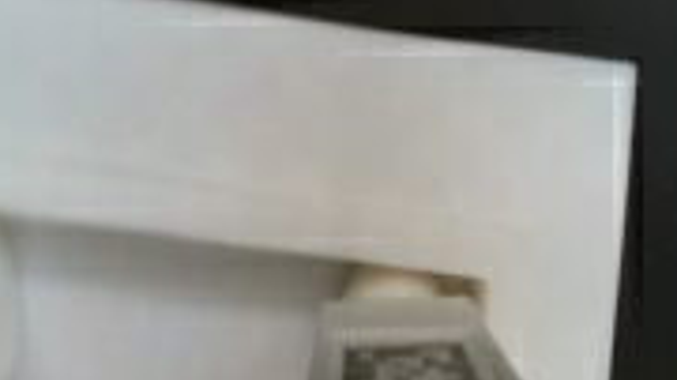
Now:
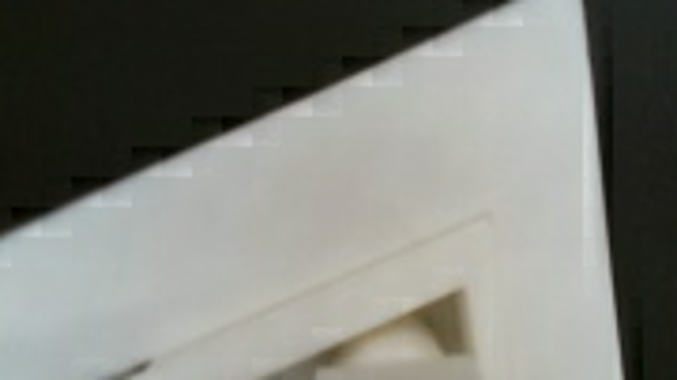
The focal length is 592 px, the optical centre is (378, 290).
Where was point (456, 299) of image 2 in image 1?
[475, 285]
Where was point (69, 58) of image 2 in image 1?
out of view
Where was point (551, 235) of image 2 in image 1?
[569, 292]
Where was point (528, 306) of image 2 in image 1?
[536, 337]
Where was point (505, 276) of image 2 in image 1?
[524, 298]
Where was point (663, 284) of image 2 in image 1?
out of view
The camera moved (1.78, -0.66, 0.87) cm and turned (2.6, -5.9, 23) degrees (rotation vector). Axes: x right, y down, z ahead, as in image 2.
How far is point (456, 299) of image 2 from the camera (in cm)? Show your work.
Match in image 1: (475, 285)
Lens distortion: small
With the camera's turn undone = (475, 285) rotated by (-2.6, 5.9, -23) degrees = (533, 261)
Shift in x = 533 - 456 = 77 px
Pixels from centre = 533 - 378 = 155 px
Depth = (focal length * move right - pixels from centre * move ahead) / shift = (592 * 1.78 - 155 * 0.87) / 77 = (1053.76 - 134.85) / 77 = 918.91 / 77 = 11.9 cm
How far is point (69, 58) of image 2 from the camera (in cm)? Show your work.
Match in image 1: out of view, so can't triangulate
Depth: about 13.9 cm
